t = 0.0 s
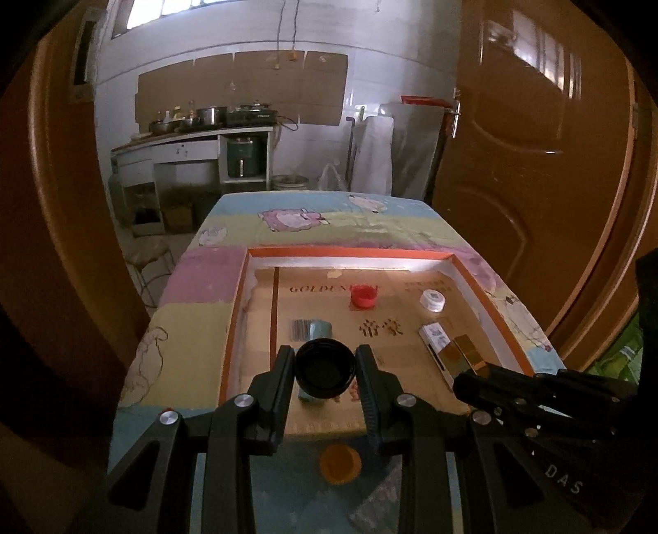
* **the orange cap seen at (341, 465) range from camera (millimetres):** 144
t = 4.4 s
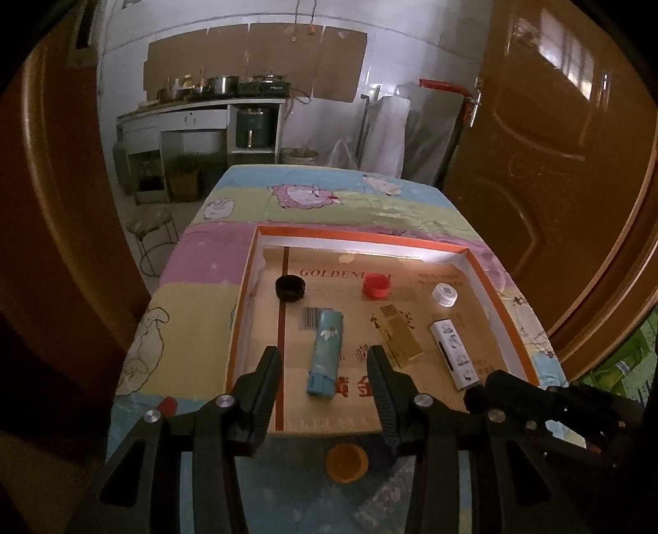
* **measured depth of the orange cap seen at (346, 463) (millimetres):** 144
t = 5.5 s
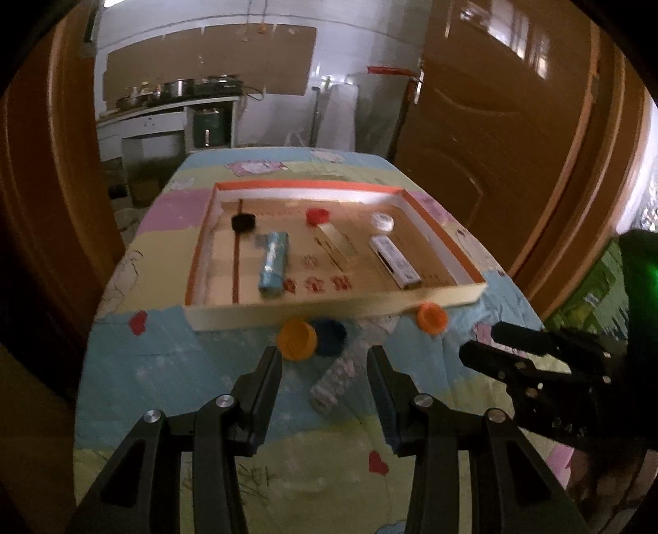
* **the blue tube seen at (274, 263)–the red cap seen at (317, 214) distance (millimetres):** 106
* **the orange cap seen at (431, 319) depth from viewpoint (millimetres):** 223
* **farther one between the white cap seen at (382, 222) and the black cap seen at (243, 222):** white cap
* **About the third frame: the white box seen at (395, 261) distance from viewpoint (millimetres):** 266
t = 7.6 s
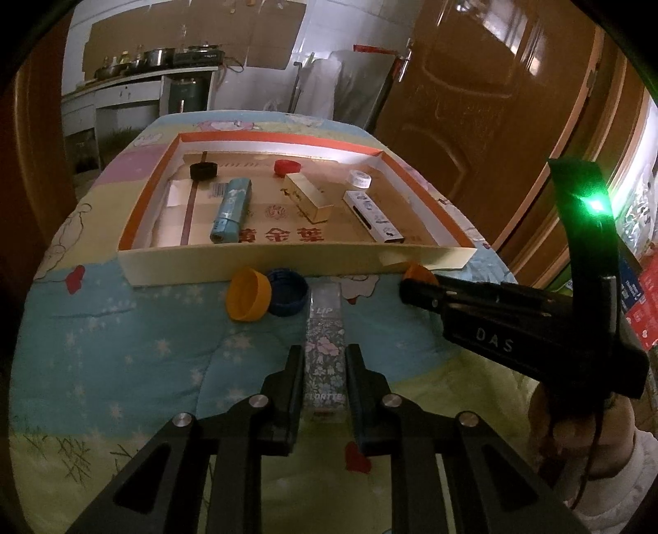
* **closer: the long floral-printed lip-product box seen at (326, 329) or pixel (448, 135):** long floral-printed lip-product box seen at (326, 329)
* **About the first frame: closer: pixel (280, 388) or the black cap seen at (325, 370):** pixel (280, 388)
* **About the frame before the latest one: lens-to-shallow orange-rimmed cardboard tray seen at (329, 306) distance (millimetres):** 196
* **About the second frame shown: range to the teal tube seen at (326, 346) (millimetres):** 209
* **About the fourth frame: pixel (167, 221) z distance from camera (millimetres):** 174
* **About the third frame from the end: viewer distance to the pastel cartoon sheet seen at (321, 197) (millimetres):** 433
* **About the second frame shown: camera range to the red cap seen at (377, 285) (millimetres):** 266
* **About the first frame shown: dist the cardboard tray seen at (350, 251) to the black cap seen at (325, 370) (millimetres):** 224
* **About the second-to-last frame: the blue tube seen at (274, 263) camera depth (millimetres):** 234
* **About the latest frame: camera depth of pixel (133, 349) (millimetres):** 107
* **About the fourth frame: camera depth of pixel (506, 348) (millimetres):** 86
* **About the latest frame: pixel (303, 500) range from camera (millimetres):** 87
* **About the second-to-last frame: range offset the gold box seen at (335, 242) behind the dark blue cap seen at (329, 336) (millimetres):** 80
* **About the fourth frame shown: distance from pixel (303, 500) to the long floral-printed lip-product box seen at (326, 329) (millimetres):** 88
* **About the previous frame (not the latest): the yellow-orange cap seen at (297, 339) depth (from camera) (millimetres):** 182
